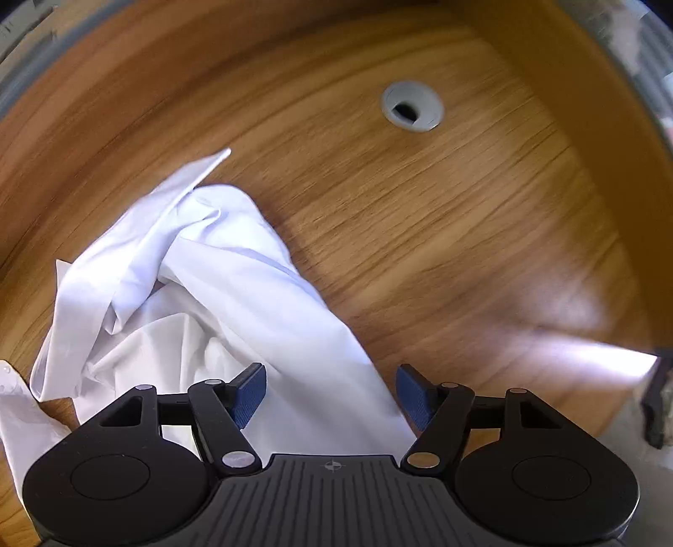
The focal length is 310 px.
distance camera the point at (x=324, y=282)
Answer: 25.5 centimetres.
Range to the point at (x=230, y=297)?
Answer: 16.7 centimetres.
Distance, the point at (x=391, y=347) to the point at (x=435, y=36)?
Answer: 36.9 centimetres.
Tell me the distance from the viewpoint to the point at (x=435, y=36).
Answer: 28.4 centimetres.
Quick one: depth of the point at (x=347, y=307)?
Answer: 25.5 centimetres.
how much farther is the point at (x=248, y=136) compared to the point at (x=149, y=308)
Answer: 6.9 centimetres.
